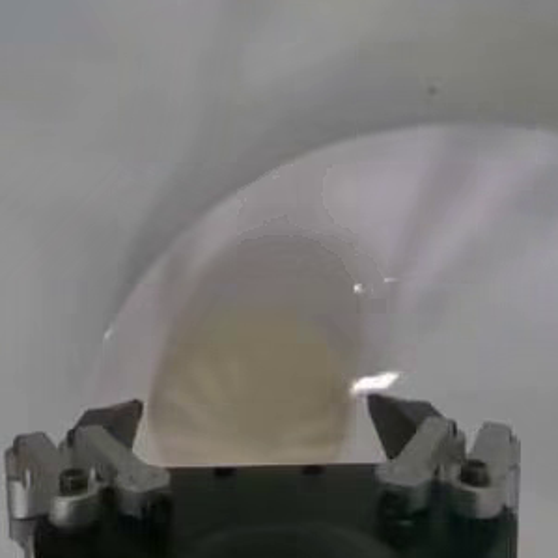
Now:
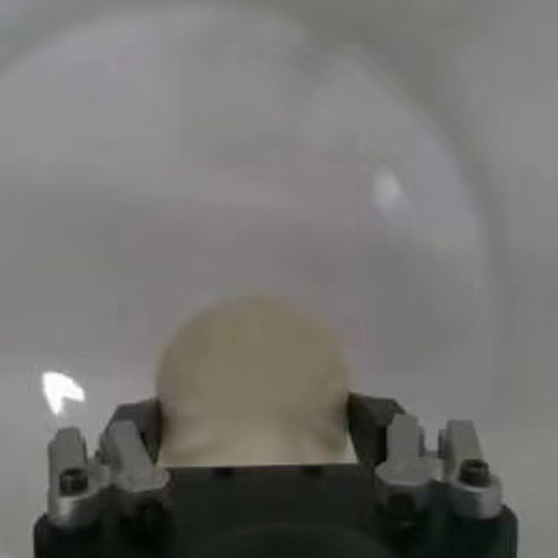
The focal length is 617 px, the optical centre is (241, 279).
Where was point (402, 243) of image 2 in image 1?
out of view
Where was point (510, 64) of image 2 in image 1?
out of view
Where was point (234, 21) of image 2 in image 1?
out of view
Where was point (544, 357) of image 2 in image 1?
out of view
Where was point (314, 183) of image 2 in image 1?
out of view
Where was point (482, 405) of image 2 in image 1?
out of view
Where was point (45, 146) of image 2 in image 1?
[280, 281]
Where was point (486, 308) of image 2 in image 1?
out of view
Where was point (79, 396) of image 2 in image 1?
out of view
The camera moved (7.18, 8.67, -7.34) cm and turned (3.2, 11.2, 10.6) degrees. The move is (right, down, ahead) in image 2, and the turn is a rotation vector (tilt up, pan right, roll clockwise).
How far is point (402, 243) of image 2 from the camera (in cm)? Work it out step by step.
Match in image 1: out of view, so can't triangulate
Depth ≈ 34.6 cm
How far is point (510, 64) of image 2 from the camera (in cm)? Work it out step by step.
Match in image 1: out of view, so can't triangulate
Depth ≈ 36.1 cm
